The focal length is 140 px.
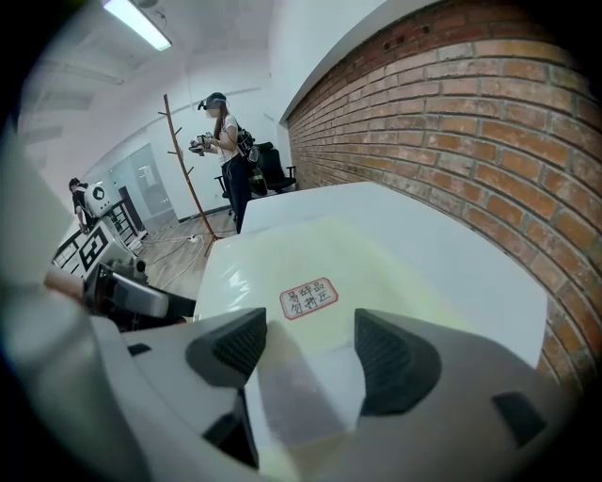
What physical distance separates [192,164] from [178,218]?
48.31 inches

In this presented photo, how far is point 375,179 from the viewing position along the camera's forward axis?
0.623m

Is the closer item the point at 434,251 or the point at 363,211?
the point at 434,251

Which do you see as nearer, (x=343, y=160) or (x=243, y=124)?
(x=343, y=160)

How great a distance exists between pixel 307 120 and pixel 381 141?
1.143m

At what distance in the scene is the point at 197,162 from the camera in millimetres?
2083

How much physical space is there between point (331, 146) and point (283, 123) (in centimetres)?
191.5

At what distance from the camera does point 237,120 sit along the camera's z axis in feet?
6.408

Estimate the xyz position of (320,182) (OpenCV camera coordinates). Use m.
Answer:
(0.146, -0.576, 1.372)

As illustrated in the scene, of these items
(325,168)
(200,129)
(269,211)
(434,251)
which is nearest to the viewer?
(434,251)

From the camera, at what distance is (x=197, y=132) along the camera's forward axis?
1813mm

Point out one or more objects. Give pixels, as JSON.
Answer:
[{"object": "coat stand", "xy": [181, 160]}, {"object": "person", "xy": [224, 141]}, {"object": "label", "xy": [308, 297]}]

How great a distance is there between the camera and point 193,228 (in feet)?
6.999

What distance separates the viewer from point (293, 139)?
6.374 feet

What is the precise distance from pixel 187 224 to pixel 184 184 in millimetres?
812

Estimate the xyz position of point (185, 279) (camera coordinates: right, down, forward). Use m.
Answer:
(-1.250, 0.420, 1.178)

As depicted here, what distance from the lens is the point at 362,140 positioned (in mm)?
622

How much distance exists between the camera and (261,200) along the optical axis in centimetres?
56.5
